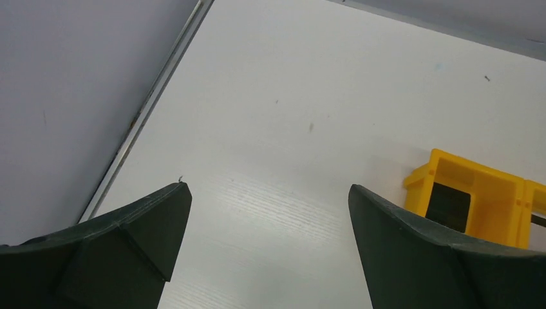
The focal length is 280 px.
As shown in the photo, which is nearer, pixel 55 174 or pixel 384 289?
pixel 384 289

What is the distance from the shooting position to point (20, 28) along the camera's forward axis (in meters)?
0.292

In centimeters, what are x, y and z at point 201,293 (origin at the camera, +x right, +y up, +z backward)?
(-10.5, -18.9, -38.7)

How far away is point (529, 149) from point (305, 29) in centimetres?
42.9

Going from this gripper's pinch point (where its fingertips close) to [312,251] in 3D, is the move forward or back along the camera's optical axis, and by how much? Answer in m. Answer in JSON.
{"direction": "forward", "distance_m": 0.253}

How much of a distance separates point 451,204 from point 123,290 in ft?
1.464

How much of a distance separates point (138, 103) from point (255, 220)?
11.99 inches

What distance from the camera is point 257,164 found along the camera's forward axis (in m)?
0.443

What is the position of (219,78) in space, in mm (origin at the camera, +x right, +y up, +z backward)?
(-101, 140, -491)

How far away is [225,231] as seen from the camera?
1.351 feet

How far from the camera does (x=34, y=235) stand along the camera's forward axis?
389mm

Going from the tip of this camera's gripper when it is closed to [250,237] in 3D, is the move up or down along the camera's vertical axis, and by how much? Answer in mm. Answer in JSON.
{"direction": "down", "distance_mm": 101}

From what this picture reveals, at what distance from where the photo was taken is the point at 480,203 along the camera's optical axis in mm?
410

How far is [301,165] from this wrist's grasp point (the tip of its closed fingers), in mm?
296

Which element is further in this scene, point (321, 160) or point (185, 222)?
point (321, 160)

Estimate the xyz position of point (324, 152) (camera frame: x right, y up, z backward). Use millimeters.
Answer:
(76, 8, -448)

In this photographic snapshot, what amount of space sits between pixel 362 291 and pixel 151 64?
511 millimetres

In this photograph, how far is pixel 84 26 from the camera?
356mm

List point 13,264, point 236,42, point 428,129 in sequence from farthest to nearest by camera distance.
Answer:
point 236,42, point 428,129, point 13,264

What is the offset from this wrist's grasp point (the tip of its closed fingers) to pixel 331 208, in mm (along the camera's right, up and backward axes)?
(87, -59, -272)

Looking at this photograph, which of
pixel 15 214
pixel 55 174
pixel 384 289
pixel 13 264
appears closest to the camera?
pixel 13 264

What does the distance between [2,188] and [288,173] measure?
360 mm

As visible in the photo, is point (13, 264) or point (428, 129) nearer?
point (13, 264)

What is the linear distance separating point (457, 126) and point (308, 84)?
25.9 centimetres

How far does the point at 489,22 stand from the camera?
505 millimetres

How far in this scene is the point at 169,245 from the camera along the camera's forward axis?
0.405 ft

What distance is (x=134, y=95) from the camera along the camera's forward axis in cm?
49.0
